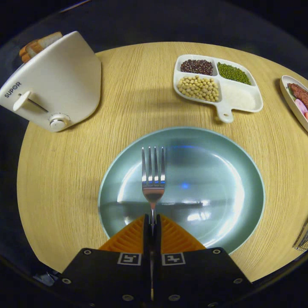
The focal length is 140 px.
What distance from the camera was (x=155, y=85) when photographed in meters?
0.23

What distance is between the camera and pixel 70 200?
0.625 feet

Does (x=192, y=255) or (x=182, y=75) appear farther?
(x=182, y=75)

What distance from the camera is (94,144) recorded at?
0.692 feet

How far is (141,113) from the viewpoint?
21.4 cm

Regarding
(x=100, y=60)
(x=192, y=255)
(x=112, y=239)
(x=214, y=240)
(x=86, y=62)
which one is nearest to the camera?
(x=192, y=255)

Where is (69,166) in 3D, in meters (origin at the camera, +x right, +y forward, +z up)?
(-0.144, 0.207, -0.022)

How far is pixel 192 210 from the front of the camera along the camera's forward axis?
0.16 m

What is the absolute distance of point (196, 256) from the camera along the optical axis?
57 mm

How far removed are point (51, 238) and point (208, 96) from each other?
420mm

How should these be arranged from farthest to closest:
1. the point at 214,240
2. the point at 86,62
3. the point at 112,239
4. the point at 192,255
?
the point at 86,62 → the point at 214,240 → the point at 112,239 → the point at 192,255

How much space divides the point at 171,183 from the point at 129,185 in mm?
53

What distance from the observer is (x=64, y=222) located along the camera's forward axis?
0.597 feet

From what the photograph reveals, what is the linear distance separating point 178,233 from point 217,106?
18.8cm

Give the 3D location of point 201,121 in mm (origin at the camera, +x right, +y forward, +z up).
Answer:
(71, 196, 56)

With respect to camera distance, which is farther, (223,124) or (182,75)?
(182,75)

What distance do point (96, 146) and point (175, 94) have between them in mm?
163

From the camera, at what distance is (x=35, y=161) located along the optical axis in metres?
0.22

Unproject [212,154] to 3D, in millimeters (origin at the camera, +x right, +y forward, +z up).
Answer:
(75, 168, 0)

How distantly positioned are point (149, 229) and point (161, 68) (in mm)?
315

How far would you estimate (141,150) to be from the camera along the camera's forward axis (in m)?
0.17

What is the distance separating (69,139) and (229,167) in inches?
10.28

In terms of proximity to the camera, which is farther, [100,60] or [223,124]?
[100,60]
